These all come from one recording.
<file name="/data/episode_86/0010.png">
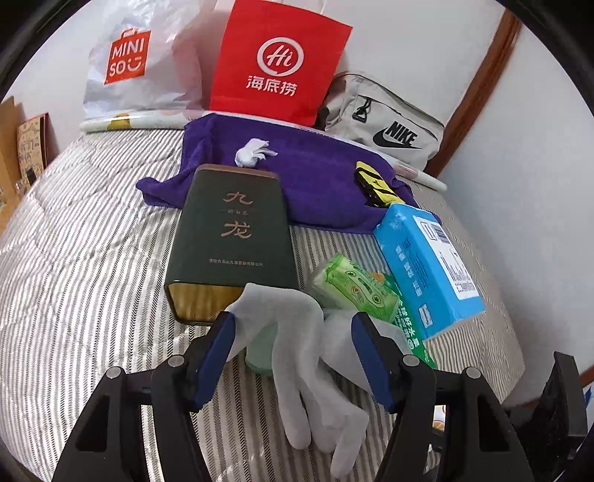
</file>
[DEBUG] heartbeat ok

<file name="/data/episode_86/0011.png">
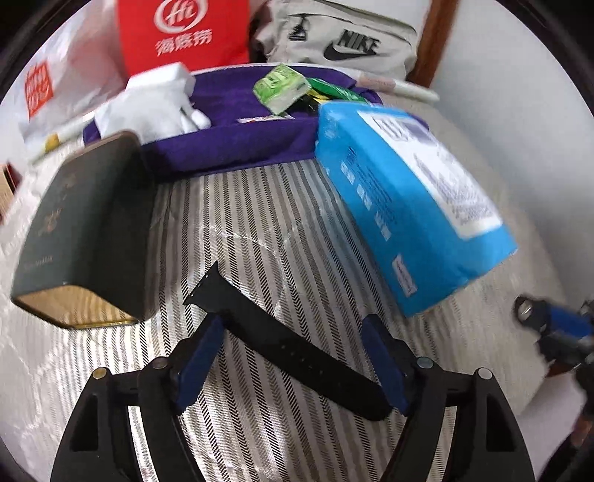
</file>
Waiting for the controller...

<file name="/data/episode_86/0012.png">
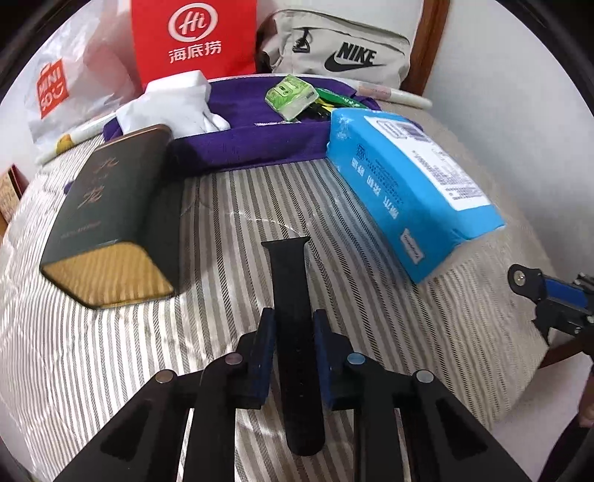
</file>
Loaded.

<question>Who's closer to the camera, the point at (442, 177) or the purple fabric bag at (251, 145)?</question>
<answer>point at (442, 177)</answer>
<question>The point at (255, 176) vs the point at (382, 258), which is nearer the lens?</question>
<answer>point at (382, 258)</answer>
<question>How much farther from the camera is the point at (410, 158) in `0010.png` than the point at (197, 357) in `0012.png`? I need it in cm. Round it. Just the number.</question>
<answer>36</answer>
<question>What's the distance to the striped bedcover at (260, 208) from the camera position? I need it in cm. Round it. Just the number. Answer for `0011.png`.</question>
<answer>16</answer>
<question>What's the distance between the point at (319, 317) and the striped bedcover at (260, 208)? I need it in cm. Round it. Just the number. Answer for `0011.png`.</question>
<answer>9</answer>
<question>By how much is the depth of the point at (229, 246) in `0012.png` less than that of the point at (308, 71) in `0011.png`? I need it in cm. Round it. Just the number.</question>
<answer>11</answer>
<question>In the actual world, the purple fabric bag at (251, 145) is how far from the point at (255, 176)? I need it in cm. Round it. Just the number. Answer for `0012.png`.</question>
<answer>3</answer>
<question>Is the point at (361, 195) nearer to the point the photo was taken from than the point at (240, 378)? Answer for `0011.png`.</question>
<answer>no</answer>
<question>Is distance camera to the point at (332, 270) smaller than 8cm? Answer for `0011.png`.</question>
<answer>no</answer>
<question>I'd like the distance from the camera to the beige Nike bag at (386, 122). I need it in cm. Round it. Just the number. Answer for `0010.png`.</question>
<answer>41</answer>
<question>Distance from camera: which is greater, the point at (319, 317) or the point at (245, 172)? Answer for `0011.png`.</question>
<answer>point at (245, 172)</answer>
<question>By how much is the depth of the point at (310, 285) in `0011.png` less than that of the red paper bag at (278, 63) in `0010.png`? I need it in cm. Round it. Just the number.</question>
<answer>17</answer>
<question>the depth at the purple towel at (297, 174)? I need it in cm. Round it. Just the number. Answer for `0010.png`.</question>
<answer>32</answer>
